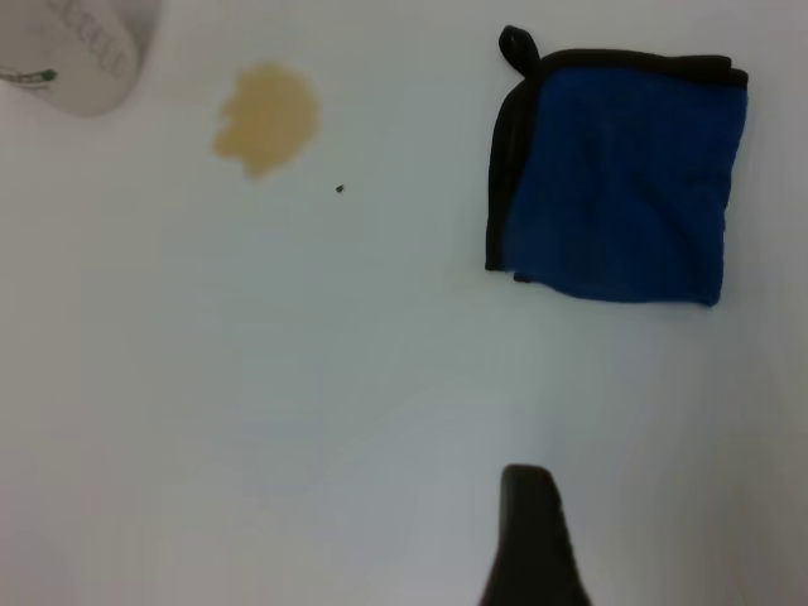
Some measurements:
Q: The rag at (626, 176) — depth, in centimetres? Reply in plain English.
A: From the lens, the rag at (626, 176) is about 35.8 cm away.
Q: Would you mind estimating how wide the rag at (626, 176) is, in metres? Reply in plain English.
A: A gripper closing on the rag at (626, 176) needs an opening of about 0.110 m.
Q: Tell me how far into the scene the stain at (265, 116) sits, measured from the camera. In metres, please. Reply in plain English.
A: From the lens, the stain at (265, 116) is about 0.405 m away.
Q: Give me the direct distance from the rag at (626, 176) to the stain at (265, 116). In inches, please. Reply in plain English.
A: The direct distance between the rag at (626, 176) and the stain at (265, 116) works out to 7.3 in.
